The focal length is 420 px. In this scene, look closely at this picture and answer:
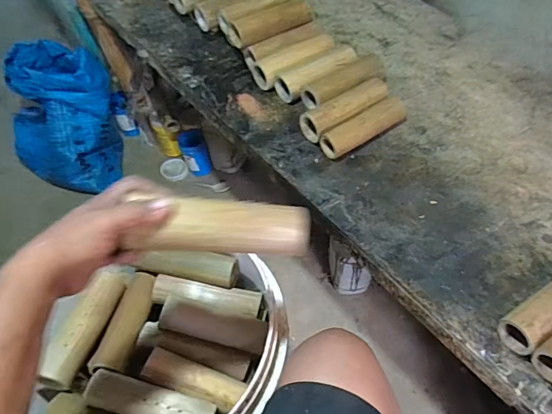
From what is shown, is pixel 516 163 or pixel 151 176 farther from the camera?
pixel 151 176

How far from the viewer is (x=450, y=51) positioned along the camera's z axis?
95.9cm

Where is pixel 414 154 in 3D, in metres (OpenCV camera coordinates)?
(0.258, -0.098, 0.757)

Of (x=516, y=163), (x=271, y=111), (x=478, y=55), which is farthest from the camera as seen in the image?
(x=478, y=55)

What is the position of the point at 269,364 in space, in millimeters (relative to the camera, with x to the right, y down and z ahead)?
(-8, 225, 579)

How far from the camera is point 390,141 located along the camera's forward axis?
2.563ft

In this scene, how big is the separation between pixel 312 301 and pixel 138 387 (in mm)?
642

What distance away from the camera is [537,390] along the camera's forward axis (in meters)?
0.48

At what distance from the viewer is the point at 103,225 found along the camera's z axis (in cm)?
39.6

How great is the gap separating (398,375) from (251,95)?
753 mm

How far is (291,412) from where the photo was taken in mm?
496

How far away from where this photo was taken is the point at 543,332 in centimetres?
48.2

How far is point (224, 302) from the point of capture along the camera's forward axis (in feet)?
2.36

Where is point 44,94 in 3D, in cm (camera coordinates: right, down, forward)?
(-65.7, -31.6, 131.2)

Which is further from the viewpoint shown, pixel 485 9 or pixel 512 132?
pixel 485 9

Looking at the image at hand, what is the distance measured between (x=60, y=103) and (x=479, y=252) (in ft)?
4.03

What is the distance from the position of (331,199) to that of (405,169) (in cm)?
15.5

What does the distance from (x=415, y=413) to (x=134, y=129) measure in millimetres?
1317

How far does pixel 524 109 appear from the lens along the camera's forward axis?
2.720 feet

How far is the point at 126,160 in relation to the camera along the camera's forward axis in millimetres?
1565

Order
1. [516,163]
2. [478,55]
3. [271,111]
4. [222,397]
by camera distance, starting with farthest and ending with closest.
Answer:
1. [478,55]
2. [271,111]
3. [516,163]
4. [222,397]

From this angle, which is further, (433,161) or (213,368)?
(433,161)

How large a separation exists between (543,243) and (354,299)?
23.22 inches
